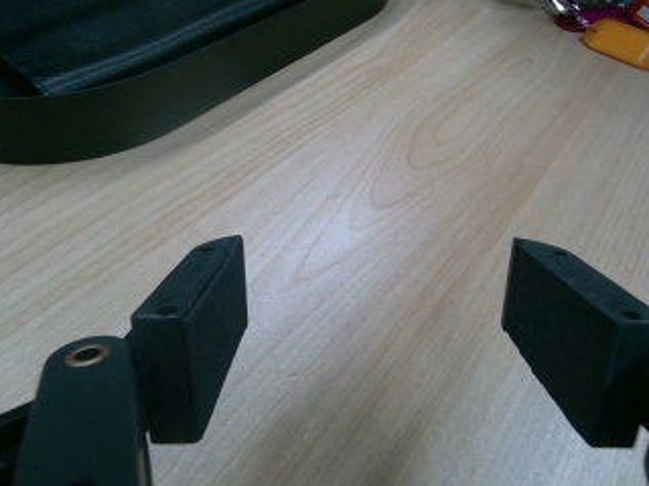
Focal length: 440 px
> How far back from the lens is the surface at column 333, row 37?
Approximately 25.3 cm
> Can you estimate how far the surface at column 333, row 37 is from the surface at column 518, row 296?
Approximately 20.9 cm
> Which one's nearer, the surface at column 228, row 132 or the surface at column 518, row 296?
The surface at column 518, row 296
